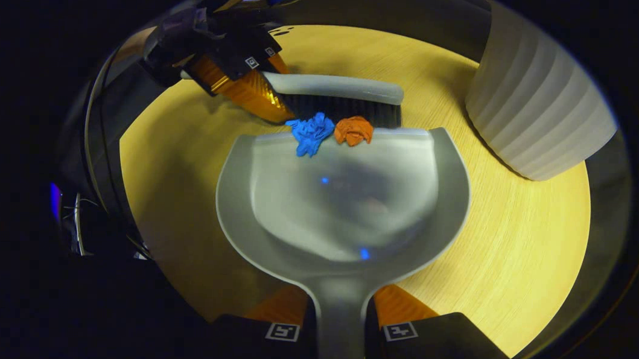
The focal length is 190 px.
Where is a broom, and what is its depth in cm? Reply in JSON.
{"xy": [338, 91], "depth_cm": 14.7}
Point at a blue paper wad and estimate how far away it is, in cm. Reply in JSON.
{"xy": [310, 133], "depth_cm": 17.7}
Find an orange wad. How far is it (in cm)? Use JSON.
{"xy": [353, 130], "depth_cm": 17.0}
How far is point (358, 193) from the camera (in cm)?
16.6
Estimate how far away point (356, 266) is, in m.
0.138
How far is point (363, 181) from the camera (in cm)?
16.9
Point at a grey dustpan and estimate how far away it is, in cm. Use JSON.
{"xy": [344, 212], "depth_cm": 16.2}
